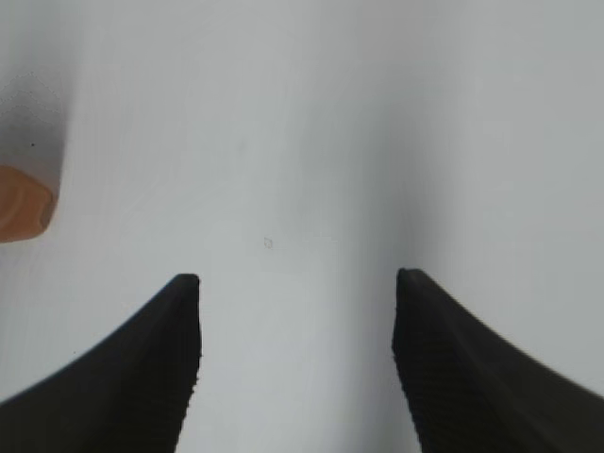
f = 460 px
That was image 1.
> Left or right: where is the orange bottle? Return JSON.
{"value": "left"}
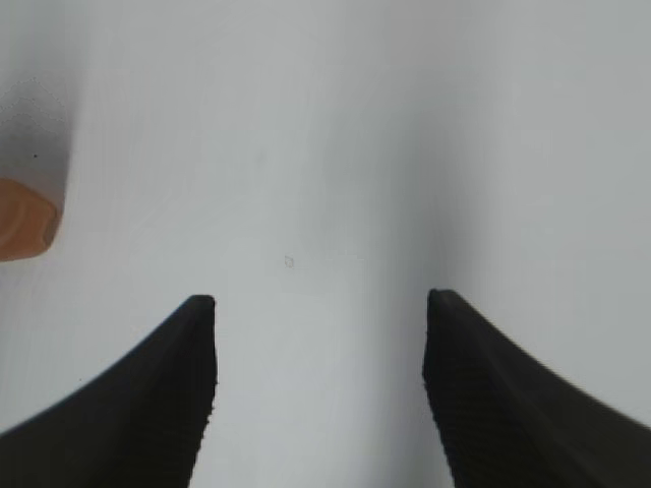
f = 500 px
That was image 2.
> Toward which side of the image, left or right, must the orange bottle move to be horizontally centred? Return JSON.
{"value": "right"}
